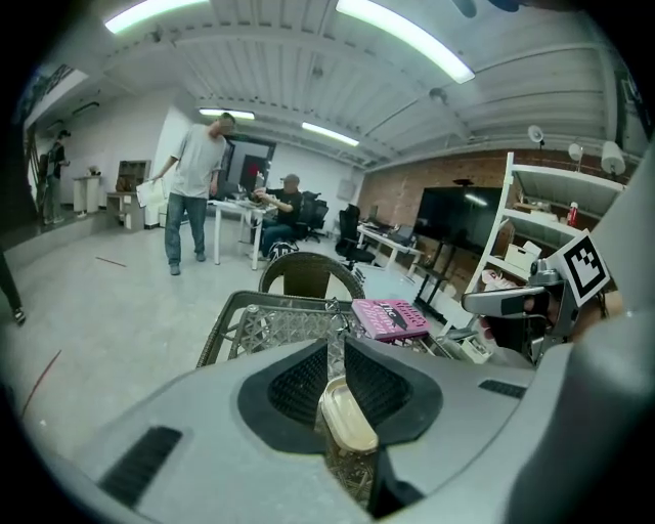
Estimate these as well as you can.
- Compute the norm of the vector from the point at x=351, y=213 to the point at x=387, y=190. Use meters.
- About 1.82 meters
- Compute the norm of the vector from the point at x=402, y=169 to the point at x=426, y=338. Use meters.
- About 3.74 meters
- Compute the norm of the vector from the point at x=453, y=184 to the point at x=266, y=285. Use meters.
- About 2.83 meters
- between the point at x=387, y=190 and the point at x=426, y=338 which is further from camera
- The point at x=387, y=190
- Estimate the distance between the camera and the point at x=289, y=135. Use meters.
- About 3.48 meters
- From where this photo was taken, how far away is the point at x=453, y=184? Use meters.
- About 1.91 meters
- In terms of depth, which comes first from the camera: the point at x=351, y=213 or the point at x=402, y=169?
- The point at x=351, y=213
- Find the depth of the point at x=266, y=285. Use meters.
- About 0.64 meters
